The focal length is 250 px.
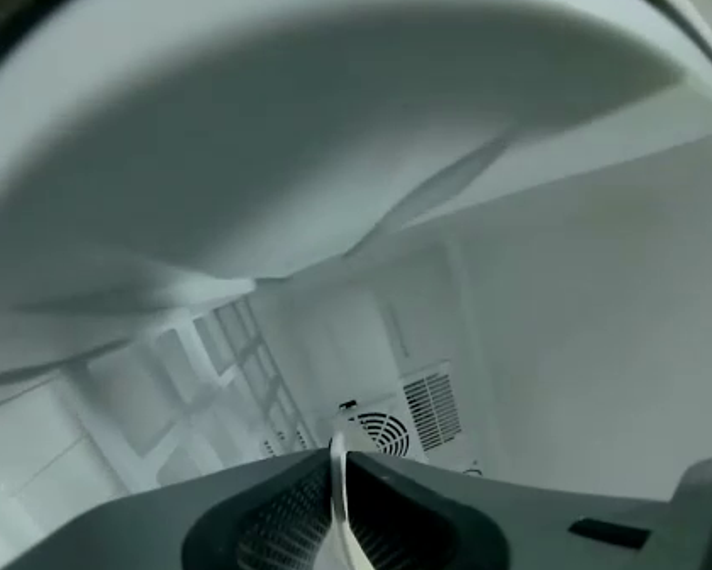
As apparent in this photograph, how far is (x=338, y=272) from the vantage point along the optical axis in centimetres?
20.1

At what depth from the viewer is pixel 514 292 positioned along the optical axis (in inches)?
8.90

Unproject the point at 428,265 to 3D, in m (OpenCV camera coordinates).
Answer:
(0.060, -0.017, 0.211)

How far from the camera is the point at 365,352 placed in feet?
0.682

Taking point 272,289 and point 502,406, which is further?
point 502,406

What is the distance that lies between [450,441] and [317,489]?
0.199 metres

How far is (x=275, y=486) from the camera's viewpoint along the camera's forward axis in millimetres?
63

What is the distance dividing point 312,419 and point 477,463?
0.196m

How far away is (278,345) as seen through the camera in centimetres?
19.8

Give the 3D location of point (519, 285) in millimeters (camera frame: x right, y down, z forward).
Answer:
(158, -3, 227)

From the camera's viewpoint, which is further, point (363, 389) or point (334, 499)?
point (363, 389)

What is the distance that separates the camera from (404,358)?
213 millimetres

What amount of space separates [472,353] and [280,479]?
0.201 m

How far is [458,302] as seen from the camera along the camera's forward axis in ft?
0.709

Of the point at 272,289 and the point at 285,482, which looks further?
the point at 272,289

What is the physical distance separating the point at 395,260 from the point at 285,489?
0.574ft

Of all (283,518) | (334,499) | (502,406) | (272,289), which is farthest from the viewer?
(502,406)

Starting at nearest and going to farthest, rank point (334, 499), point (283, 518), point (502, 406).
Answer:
point (283, 518) → point (334, 499) → point (502, 406)

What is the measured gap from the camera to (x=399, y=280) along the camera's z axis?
209 millimetres

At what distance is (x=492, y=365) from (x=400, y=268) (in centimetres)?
13.3

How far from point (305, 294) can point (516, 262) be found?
19.6cm

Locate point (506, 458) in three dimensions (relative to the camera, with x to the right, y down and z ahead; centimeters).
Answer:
(17.8, 19.7, 23.3)

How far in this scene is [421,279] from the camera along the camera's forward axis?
21.1 cm
